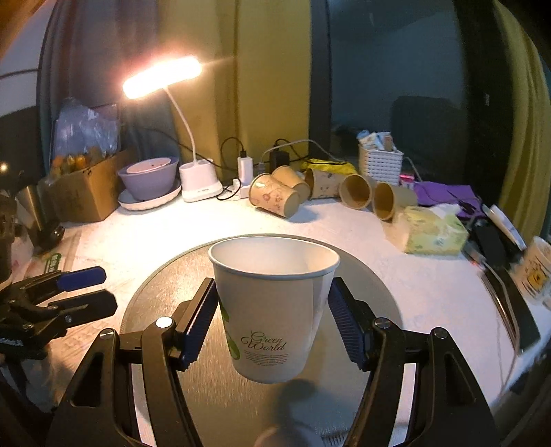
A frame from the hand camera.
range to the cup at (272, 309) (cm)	9.1
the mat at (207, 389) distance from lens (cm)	13.4
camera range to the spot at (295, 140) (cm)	51.2
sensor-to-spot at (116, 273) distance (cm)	25.5
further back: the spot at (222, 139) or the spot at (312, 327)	spot at (222, 139)
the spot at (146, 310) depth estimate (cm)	20.5
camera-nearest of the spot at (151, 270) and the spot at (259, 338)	spot at (259, 338)
